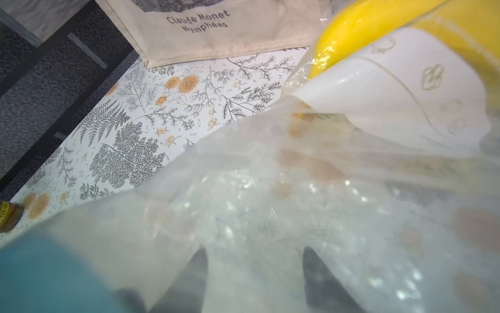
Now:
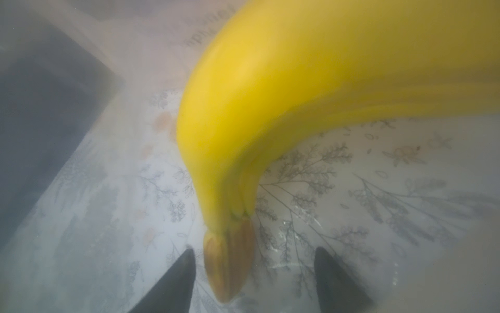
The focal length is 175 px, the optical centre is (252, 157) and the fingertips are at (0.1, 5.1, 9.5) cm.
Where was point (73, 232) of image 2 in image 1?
[105, 153]
